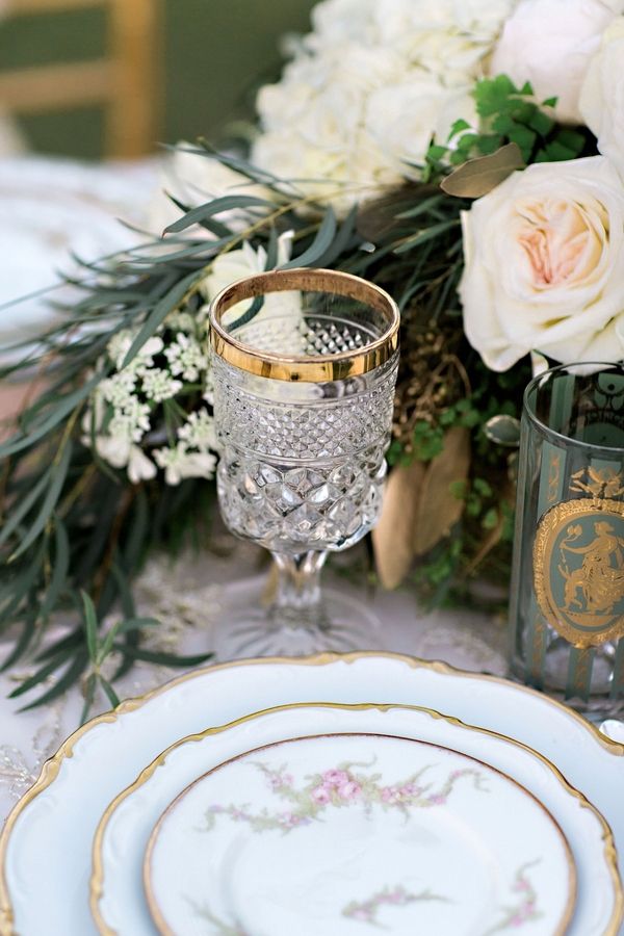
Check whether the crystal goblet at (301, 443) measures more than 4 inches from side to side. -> No
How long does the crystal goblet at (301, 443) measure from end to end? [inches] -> 6.0 inches
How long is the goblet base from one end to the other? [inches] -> 2.9 inches
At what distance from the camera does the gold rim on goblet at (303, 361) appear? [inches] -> 24.8 inches
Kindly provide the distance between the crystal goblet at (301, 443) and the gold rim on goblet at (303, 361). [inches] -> 1.6 inches
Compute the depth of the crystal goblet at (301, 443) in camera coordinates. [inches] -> 25.8 inches
